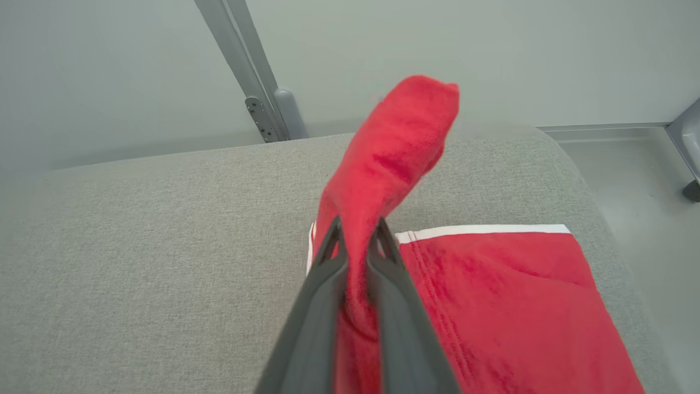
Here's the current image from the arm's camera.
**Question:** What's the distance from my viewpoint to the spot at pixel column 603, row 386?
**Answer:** 17.8 centimeters

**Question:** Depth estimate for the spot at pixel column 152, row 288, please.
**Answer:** 27.5 centimeters

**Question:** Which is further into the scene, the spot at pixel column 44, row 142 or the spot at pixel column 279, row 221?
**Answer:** the spot at pixel column 44, row 142

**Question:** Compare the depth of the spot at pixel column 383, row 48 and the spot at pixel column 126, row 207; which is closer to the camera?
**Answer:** the spot at pixel column 126, row 207

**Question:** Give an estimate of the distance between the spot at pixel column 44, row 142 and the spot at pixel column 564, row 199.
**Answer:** 108.5 centimeters

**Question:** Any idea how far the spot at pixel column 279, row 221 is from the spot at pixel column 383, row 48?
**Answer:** 39.6 centimeters

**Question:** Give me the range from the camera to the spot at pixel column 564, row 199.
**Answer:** 30.9 centimeters

